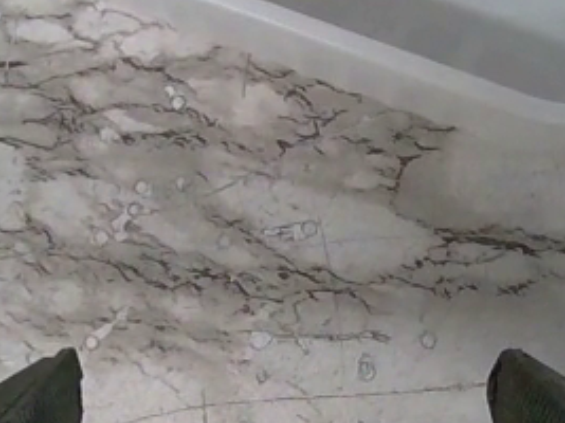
Prompt: Is it the point at (479, 187) or the point at (432, 81) that's closer to the camera?
Response: the point at (432, 81)

Prompt: Say which is nearer to the lens: the point at (212, 106) or the point at (39, 383).
Response: the point at (39, 383)

Prompt: please estimate depth for the point at (151, 132)
[mm] Roughly is fine.
Response: ~293 millimetres

Prompt: the depth at the point at (265, 358) (mm)? Roughly is fine.
Response: ~271 millimetres

Prompt: What's the camera depth reading for the point at (252, 341) (mm)? Roughly is fine.
Response: ~273 millimetres

Prompt: what's the real distance the point at (479, 187) to the point at (265, 358)
[mm] Roughly is fine.
Response: ~91 millimetres

Prompt: What is the distance between the point at (151, 132) and the point at (212, 106), measured point to point (mm)? Roughly is fine.
Response: ~23 millimetres

